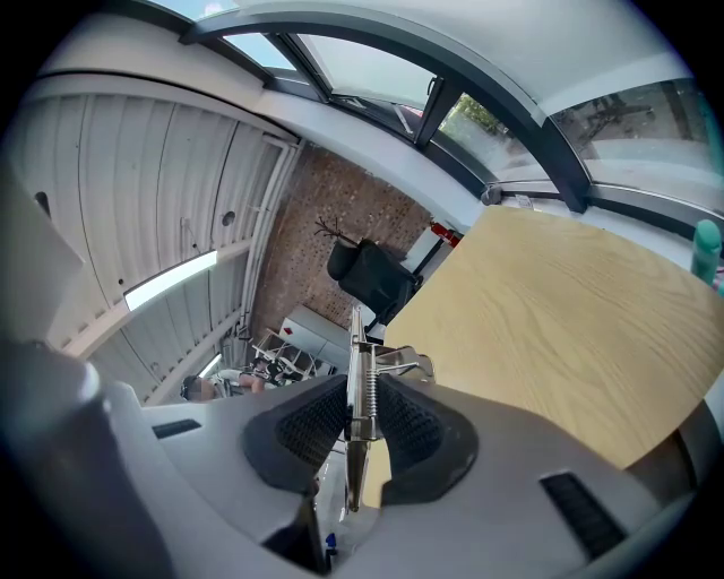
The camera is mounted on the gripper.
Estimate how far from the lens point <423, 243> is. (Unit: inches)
roughly 100.3 inches
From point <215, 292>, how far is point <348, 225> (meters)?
roughly 2.739 meters
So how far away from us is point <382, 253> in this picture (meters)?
roughly 1.092 meters
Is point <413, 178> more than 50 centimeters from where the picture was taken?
yes
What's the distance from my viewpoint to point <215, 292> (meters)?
roughly 2.622 meters
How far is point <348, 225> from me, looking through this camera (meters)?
roughly 2.615 meters
